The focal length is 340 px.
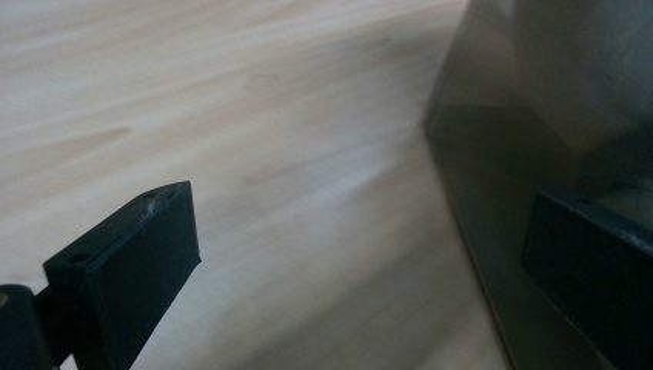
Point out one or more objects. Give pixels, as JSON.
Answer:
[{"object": "container wall", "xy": [522, 116]}]

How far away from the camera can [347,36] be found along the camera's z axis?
0.230 m

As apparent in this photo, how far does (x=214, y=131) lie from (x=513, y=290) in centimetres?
15.5

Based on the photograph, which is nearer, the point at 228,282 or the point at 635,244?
the point at 635,244

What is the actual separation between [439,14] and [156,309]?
0.927ft

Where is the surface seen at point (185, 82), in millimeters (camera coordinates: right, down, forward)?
(-78, -57, 185)

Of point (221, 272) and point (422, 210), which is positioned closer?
point (221, 272)

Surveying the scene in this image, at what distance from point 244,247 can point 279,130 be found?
0.067m

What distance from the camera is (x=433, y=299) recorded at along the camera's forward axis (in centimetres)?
14.3

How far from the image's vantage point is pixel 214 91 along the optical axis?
0.184 metres

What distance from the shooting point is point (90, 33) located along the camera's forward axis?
19.3 cm

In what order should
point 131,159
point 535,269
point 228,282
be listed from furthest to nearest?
point 131,159 → point 228,282 → point 535,269

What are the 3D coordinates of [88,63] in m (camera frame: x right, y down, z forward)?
(-0.130, -0.066, 0.180)

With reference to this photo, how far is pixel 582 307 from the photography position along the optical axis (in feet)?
0.234

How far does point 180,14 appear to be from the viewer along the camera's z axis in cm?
21.4

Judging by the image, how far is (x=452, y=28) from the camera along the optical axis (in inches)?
10.14

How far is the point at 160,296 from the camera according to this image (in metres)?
0.077

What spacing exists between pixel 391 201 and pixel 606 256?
0.336 feet
